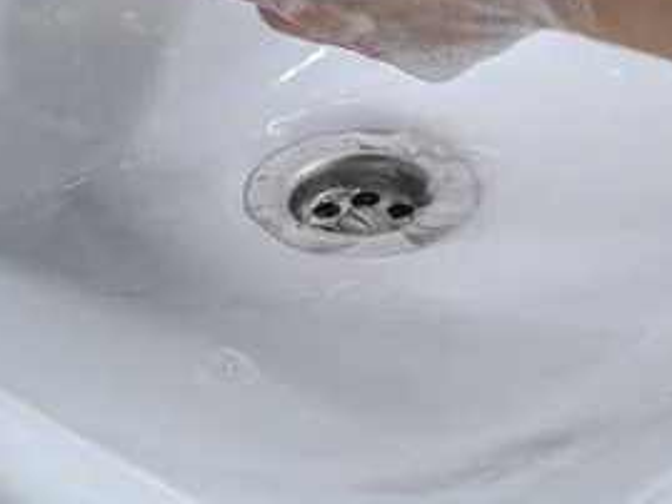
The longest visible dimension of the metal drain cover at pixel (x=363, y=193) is sixty-seven millimetres.
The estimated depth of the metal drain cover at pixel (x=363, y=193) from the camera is one thousand one hundred thirty-five millimetres.
